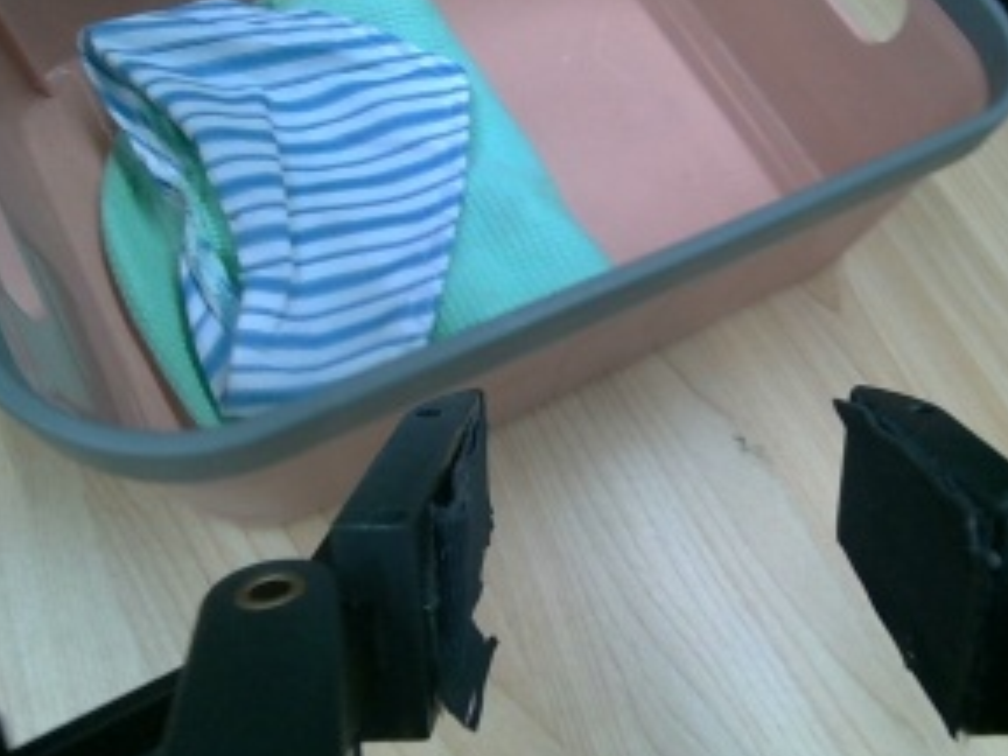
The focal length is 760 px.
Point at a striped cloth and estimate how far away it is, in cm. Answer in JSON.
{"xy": [285, 110], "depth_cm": 22.6}
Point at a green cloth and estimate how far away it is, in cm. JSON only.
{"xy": [526, 250], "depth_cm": 22.7}
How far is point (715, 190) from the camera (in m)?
0.284
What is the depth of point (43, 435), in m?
0.125
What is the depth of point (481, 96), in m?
0.250
